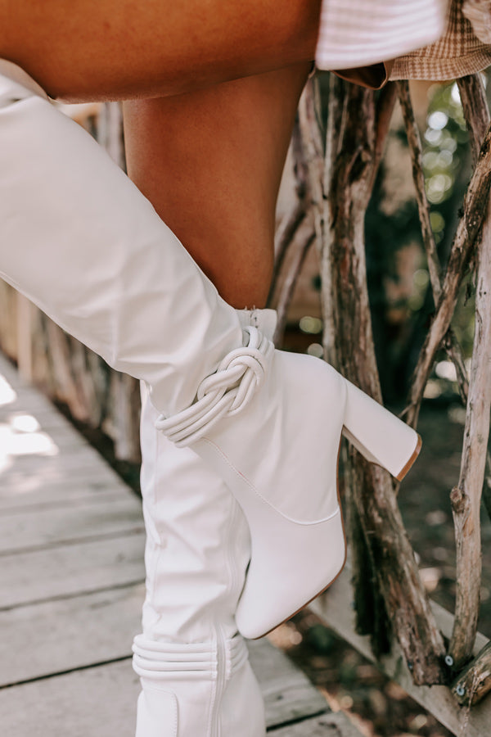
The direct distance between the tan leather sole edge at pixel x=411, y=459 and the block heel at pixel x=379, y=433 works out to 0.039 m.
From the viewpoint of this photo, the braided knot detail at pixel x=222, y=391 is 0.814 m away.
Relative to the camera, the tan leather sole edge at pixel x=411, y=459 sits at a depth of 0.914 m.
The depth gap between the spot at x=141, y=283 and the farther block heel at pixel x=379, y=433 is 0.129 m.
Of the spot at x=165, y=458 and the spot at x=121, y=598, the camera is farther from the spot at x=121, y=598.
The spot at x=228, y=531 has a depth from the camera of 0.927 m.
